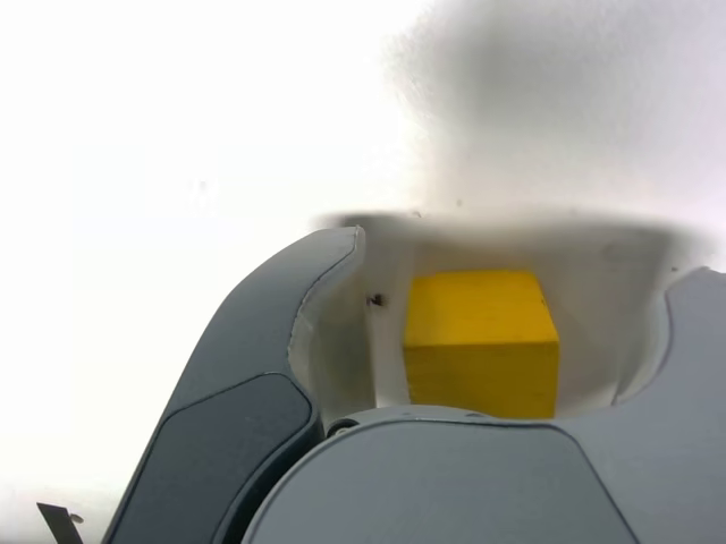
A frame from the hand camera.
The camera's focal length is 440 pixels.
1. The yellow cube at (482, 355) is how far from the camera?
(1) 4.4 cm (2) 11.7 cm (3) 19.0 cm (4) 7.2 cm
(2)
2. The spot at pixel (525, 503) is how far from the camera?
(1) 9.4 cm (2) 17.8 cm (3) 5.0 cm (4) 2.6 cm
(3)
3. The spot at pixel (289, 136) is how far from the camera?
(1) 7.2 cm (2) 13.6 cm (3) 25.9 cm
(2)
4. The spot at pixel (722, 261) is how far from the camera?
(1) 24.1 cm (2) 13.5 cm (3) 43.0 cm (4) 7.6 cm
(2)
